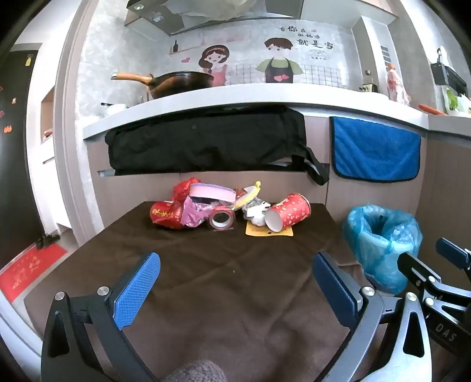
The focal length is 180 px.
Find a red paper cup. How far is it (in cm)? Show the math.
Pixel: (290, 212)
Endpoints: (266, 226), (307, 200)
Size in pixels = √((307 - 266)² + (226 - 200)²) = 49 px
Actual size ≈ 10.4 cm
Depth = focal length · actual size / size in pixels = 180 · 10.4 / 49 = 38.2 cm
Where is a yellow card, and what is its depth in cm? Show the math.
Pixel: (269, 231)
Endpoints: (246, 228), (293, 234)
Size in pixels = √((293 - 246)² + (234 - 228)²) = 47 px
Actual size ≈ 10.2 cm
Depth = focal length · actual size / size in pixels = 180 · 10.2 / 47 = 39.1 cm
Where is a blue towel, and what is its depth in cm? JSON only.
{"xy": [375, 148], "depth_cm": 38.8}
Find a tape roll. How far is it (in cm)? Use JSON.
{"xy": [221, 219], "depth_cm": 39.3}
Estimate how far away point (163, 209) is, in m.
0.403
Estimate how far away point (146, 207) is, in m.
0.539
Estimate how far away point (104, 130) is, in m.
0.525
